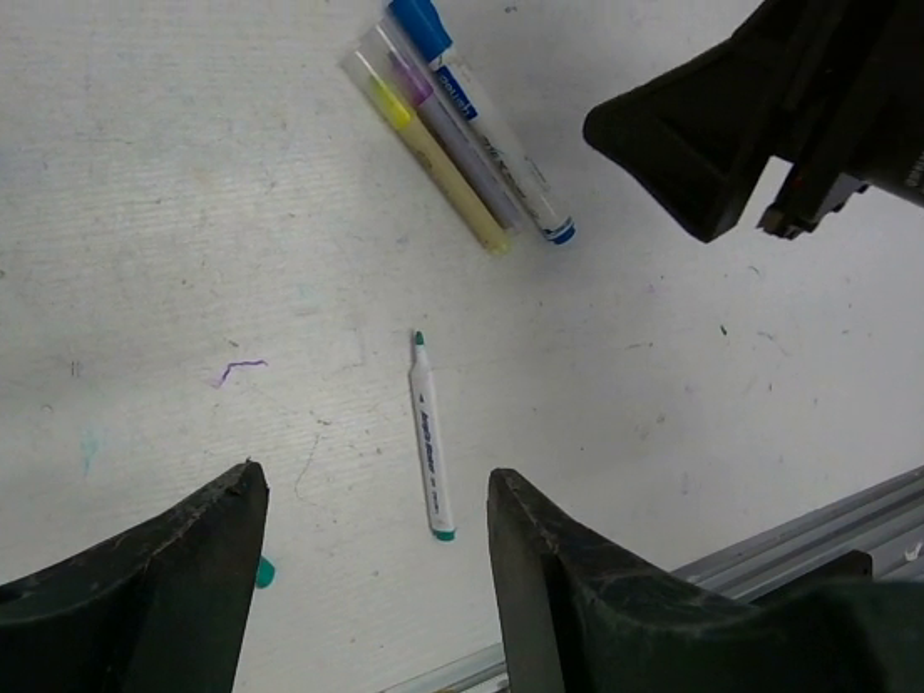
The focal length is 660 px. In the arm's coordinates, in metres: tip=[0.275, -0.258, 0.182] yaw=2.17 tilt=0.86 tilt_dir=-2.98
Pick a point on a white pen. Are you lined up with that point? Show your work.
White pen: pixel (427, 422)
Going straight down, the gripper lands at: (225, 402)
Gap right in the image ~ 0.099 m
Gap up in the image ~ -0.014 m
Image right, in the arm's axes = (cos(yaw), sin(yaw)) = (cos(2.17), sin(2.17)) = (-0.564, 0.826)
Image up, in the arm's axes = (-sin(yaw), cos(yaw)) = (-0.826, -0.564)
Move = gap right * image right + gap up * image up = 0.099 * (-0.564, 0.826) + (-0.014) * (-0.826, -0.564) = (-0.044, 0.090) m
Target = tip + move = (0.275, -0.258) + (-0.044, 0.090) = (0.231, -0.168) m
Distance to move = sqrt((-0.044)**2 + 0.090**2) = 0.100 m
Lined up (within 0.02 m)? 0.100 >= 0.02, so no
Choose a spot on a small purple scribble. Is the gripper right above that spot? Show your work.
Small purple scribble: pixel (245, 364)
Going straight down, the gripper lands at: (225, 402)
Gap right in the image ~ 0.010 m
Gap up in the image ~ 0.018 m
Image right, in the arm's axes = (cos(yaw), sin(yaw)) = (cos(2.17), sin(2.17)) = (-0.564, 0.826)
Image up, in the arm's axes = (-sin(yaw), cos(yaw)) = (-0.826, -0.564)
Move = gap right * image right + gap up * image up = 0.010 * (-0.564, 0.826) + 0.018 * (-0.826, -0.564) = (-0.021, -0.002) m
Target = tip + move = (0.275, -0.258) + (-0.021, -0.002) = (0.254, -0.260) m
Distance to move = sqrt((-0.021)**2 + (-0.002)**2) = 0.021 m
Lined up (within 0.02 m)? 0.021 >= 0.02, so no
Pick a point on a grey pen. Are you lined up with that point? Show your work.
Grey pen: pixel (412, 79)
Going straight down, the gripper lands at: (225, 402)
Gap right in the image ~ 0.088 m
Gap up in the image ~ 0.148 m
Image right, in the arm's axes = (cos(yaw), sin(yaw)) = (cos(2.17), sin(2.17)) = (-0.564, 0.826)
Image up, in the arm's axes = (-sin(yaw), cos(yaw)) = (-0.826, -0.564)
Move = gap right * image right + gap up * image up = 0.088 * (-0.564, 0.826) + 0.148 * (-0.826, -0.564) = (-0.172, -0.011) m
Target = tip + move = (0.275, -0.258) + (-0.172, -0.011) = (0.103, -0.269) m
Distance to move = sqrt((-0.172)**2 + (-0.011)**2) = 0.172 m
Lined up (within 0.02 m)? 0.172 >= 0.02, so no
